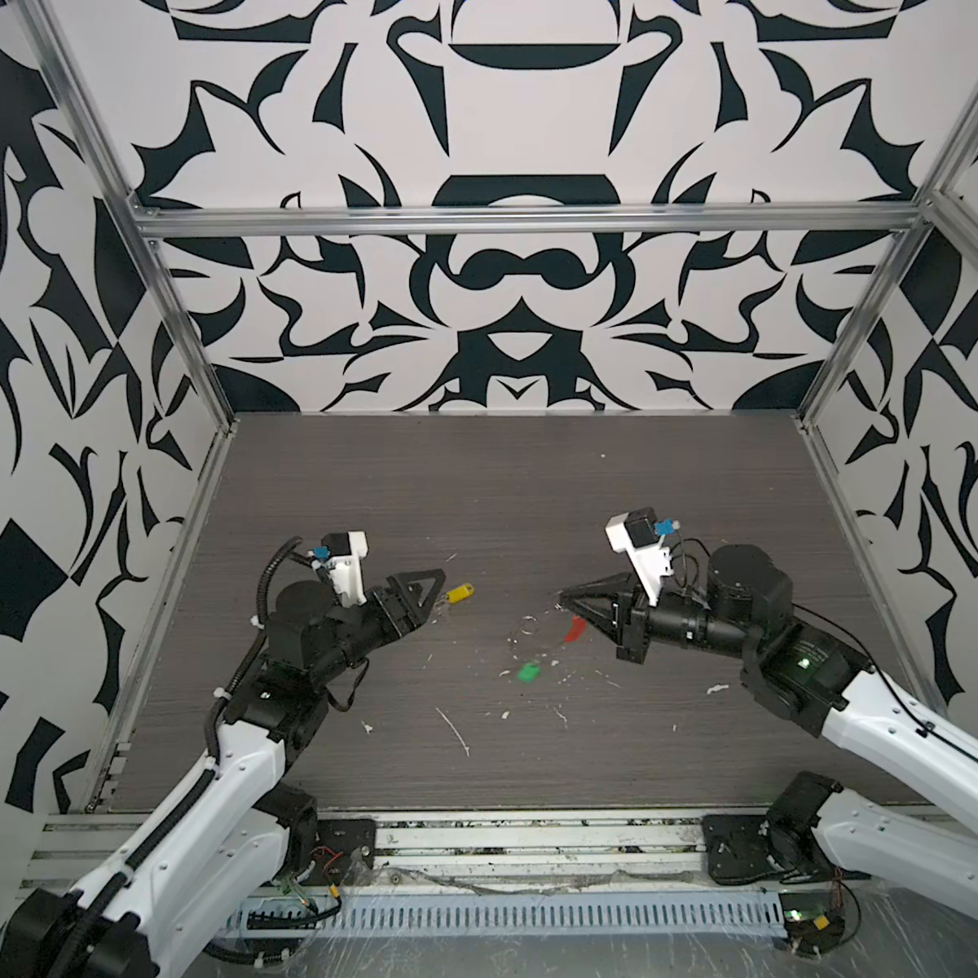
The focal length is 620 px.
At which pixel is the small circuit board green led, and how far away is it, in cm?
(815, 922), 71.1 cm
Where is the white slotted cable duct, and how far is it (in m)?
(648, 914), 0.714 m
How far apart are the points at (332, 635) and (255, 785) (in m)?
0.150
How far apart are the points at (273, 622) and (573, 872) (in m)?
0.476
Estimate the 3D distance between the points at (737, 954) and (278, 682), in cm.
59.1
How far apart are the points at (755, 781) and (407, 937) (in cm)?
47.0
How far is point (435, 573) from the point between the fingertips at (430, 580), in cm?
4.0
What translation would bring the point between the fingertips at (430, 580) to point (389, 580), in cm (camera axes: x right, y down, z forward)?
-4.0, -1.3, -7.8
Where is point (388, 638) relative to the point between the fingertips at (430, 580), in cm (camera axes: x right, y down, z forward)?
-4.1, 5.4, -7.9
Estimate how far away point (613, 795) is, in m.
0.794
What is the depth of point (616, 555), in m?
0.623
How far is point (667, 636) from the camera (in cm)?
61.8
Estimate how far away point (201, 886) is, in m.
0.534
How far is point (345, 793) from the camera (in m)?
0.804
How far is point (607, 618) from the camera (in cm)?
67.3
